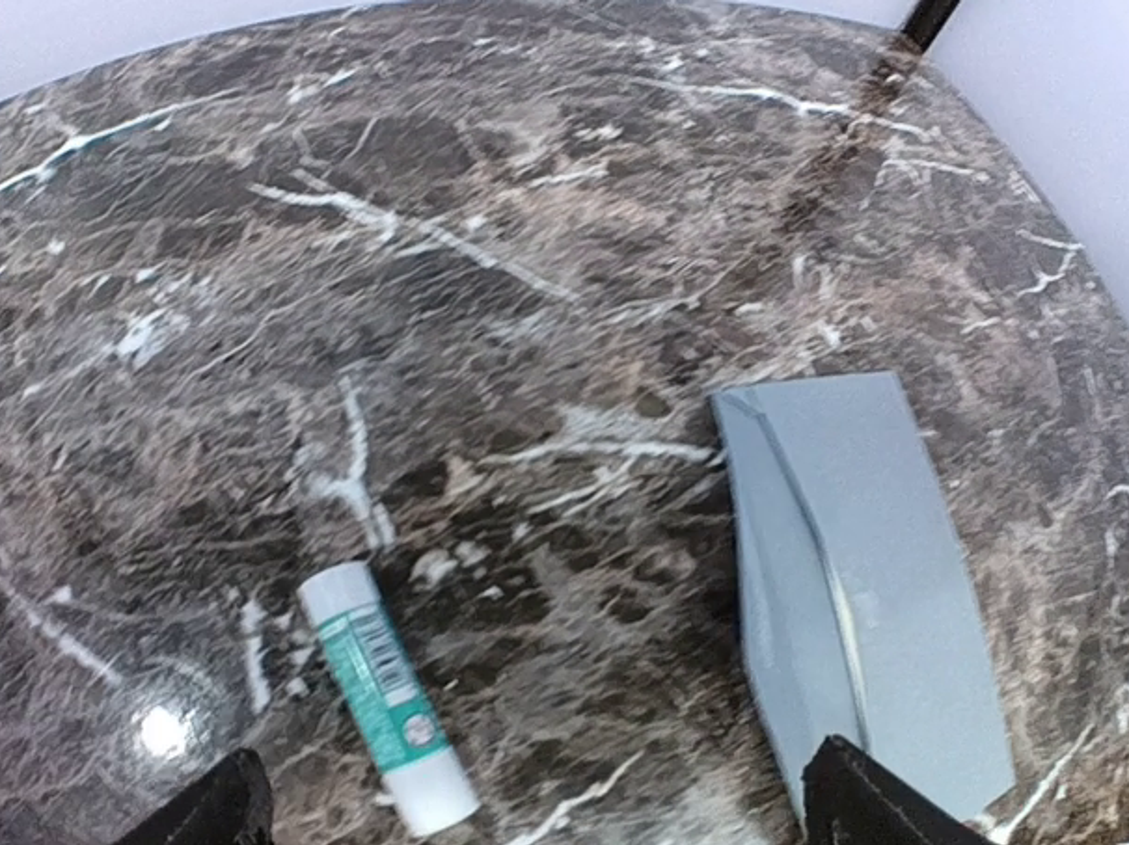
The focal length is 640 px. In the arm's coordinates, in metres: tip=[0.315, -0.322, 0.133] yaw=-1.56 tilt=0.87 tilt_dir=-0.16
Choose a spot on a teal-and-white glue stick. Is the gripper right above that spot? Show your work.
Teal-and-white glue stick: at (427, 786)
Going straight down, the gripper lands at: (473, 755)
Offset right in the picture ≈ -0.016 m
Offset up in the picture ≈ -0.009 m
Picture right, in the arm's axes = (cos(yaw), sin(yaw)) = (cos(-1.56), sin(-1.56)) = (0.011, -1.000)
Picture up, in the arm's axes = (-sin(yaw), cos(yaw)) = (1.000, 0.011)
Move = offset right × picture right + offset up × picture up = -0.016 × (0.011, -1.000) + (-0.009) × (1.000, 0.011) = (-0.009, 0.016) m
Goal = tip + move = (0.315, -0.322) + (-0.009, 0.016) = (0.306, -0.306) m
Length of the move = √((-0.009)² + 0.016²) = 0.018 m
Lined up (within 0.02 m)? 0.018 < 0.02, so yes
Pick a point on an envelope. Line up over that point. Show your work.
Envelope: at (863, 637)
Going straight down, the gripper lands at: (473, 755)
Offset right in the picture ≈ 0.161 m
Offset up in the picture ≈ 0.035 m
Picture right, in the arm's axes = (cos(yaw), sin(yaw)) = (cos(-1.56), sin(-1.56)) = (0.011, -1.000)
Picture up, in the arm's axes = (-sin(yaw), cos(yaw)) = (1.000, 0.011)
Move = offset right × picture right + offset up × picture up = 0.161 × (0.011, -1.000) + 0.035 × (1.000, 0.011) = (0.037, -0.161) m
Goal = tip + move = (0.315, -0.322) + (0.037, -0.161) = (0.352, -0.483) m
Length of the move = √(0.037² + (-0.161)²) = 0.165 m
Lined up already (within 0.02 m)? 0.165 ≥ 0.02, so no
